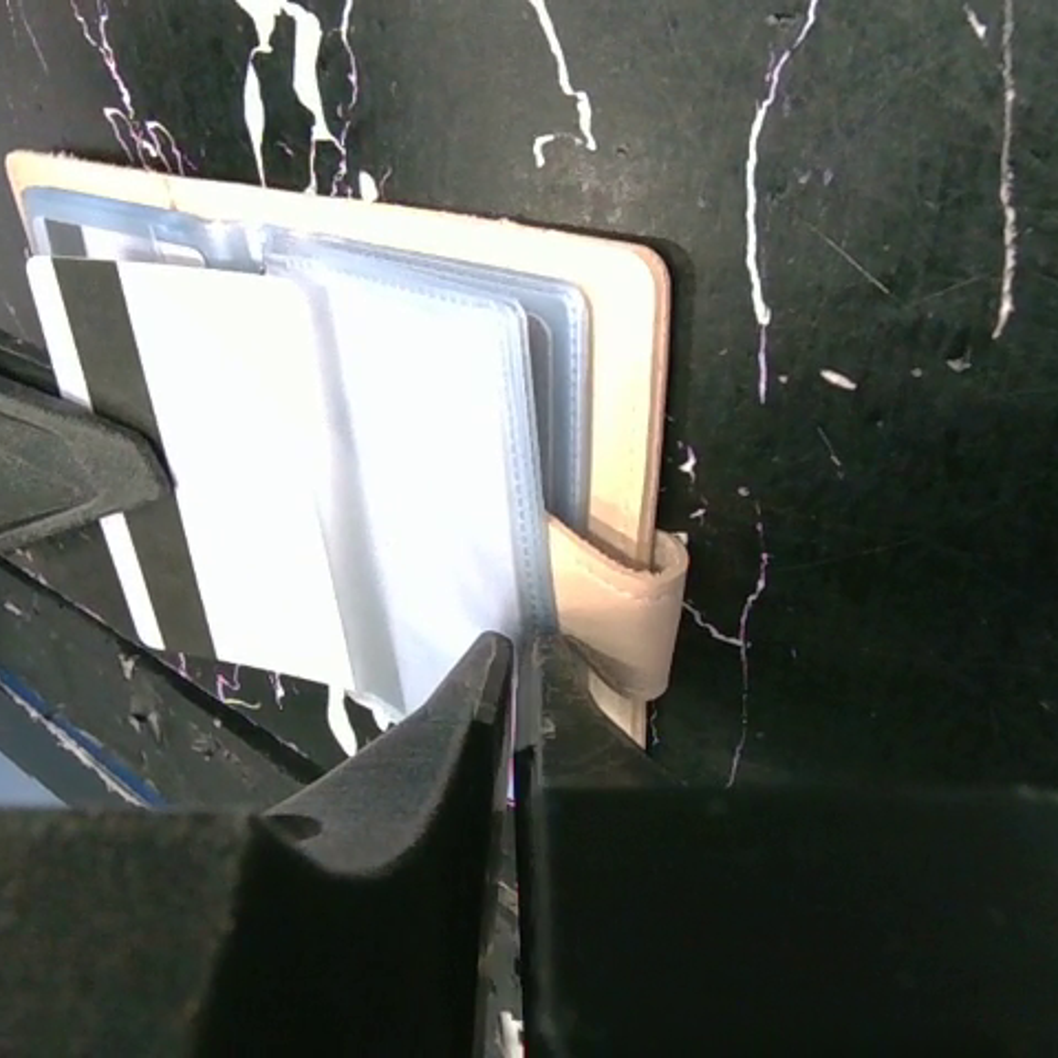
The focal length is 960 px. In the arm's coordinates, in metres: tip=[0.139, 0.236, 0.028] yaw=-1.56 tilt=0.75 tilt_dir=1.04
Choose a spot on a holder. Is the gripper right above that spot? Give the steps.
Holder: at (629, 331)
Going straight down, the gripper lands at: (575, 605)
Gap right in the picture ≈ 0.012 m
Gap up in the picture ≈ 0.051 m
Picture right, in the arm's axes = (cos(yaw), sin(yaw)) = (cos(-1.56), sin(-1.56)) = (0.011, -1.000)
Picture up, in the arm's axes = (-sin(yaw), cos(yaw)) = (1.000, 0.011)
Move = gap right × picture right + gap up × picture up = 0.012 × (0.011, -1.000) + 0.051 × (1.000, 0.011) = (0.051, -0.011) m
New position = tip + move = (0.139, 0.236) + (0.051, -0.011) = (0.190, 0.225) m
Distance to move = √(0.051² + (-0.011)²) = 0.052 m
Lined up (within 0.02 m)? 0.052 ≥ 0.02, so no
